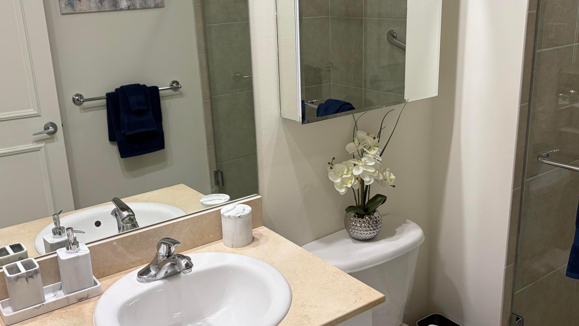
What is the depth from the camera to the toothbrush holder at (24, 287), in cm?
141.4
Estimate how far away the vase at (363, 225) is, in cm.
203.0
